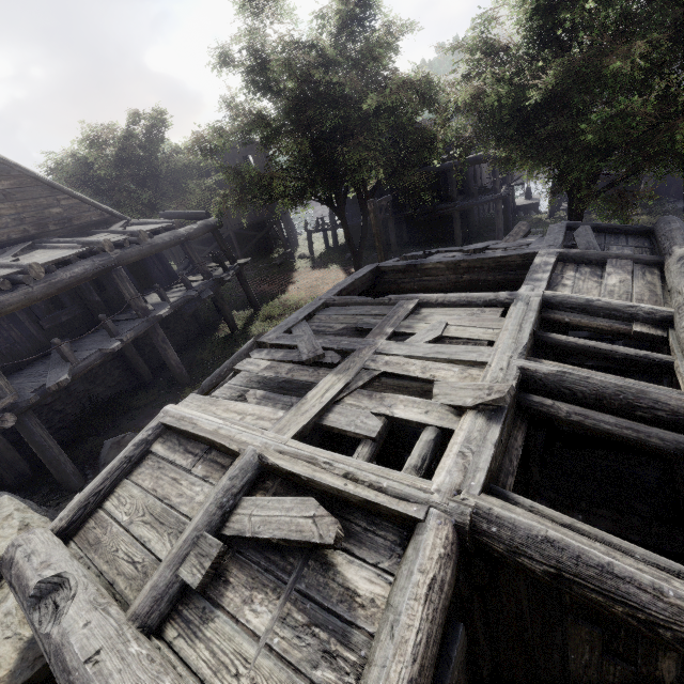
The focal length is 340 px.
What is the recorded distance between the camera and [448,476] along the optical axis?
3.08m

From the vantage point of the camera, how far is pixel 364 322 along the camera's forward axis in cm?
661

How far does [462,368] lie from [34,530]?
18.6ft

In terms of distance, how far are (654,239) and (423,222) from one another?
18.3 meters

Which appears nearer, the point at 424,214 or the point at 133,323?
the point at 133,323

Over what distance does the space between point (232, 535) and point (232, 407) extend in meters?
2.10

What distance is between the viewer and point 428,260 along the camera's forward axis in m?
9.30

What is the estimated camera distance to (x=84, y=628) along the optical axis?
9.34 ft

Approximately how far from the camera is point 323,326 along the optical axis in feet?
23.9

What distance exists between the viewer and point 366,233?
19.0 metres

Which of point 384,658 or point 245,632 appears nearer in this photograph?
point 384,658

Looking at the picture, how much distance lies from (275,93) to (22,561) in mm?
18144

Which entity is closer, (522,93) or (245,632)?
(245,632)

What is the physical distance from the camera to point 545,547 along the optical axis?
8.34 feet

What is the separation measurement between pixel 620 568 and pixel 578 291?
5.09 meters

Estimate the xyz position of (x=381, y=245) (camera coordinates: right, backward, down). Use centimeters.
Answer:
(143, -1255, -355)

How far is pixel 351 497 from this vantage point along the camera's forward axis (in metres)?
3.23

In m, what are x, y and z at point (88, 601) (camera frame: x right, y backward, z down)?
(-2.30, -3.11, 2.35)

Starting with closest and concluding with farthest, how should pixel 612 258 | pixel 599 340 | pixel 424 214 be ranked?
pixel 612 258, pixel 599 340, pixel 424 214

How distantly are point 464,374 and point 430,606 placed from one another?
109 inches

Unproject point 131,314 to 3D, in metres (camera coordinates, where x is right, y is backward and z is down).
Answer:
(-7.52, -12.24, -0.98)

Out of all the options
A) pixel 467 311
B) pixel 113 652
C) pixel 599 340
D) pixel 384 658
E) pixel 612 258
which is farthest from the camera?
pixel 599 340

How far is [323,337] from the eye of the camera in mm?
6516
